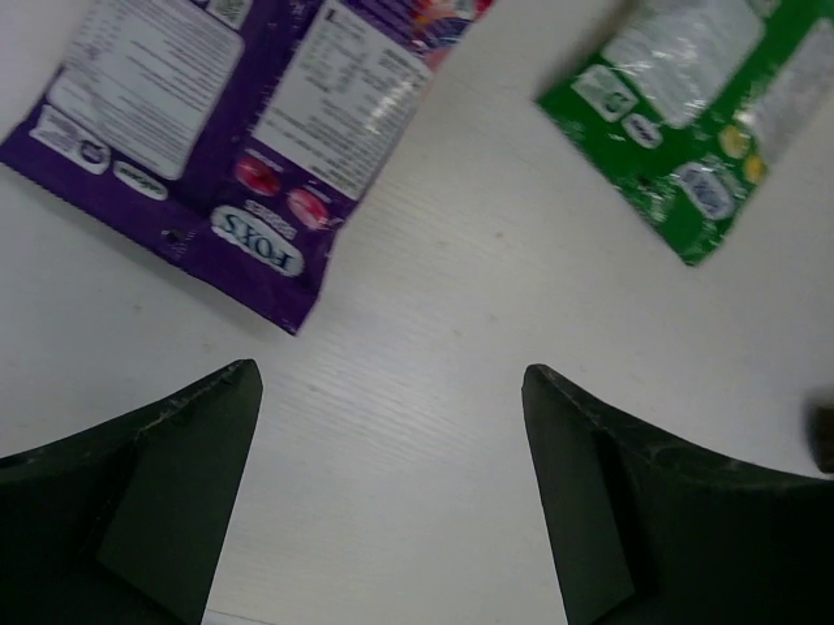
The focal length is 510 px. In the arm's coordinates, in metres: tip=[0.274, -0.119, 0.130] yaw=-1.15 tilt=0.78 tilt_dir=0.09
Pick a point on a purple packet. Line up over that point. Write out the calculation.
Purple packet: at (248, 117)
Where the gripper would land: (328, 318)
Offset right in the picture: about -0.035 m
Offset up in the picture: about 0.086 m
Picture right, in the arm's axes = (cos(yaw), sin(yaw)) = (cos(-1.15), sin(-1.15)) = (0.408, -0.913)
Picture up, in the arm's axes = (-sin(yaw), cos(yaw)) = (0.913, 0.408)
Move = offset right * picture right + offset up * picture up = -0.035 * (0.408, -0.913) + 0.086 * (0.913, 0.408) = (0.064, 0.067) m
Goal = tip + move = (0.274, -0.119) + (0.064, 0.067) = (0.338, -0.052) m
Distance to move = sqrt(0.064^2 + 0.067^2) = 0.093 m
Lined up to begin with (within 0.02 m)? 0.093 >= 0.02, so no
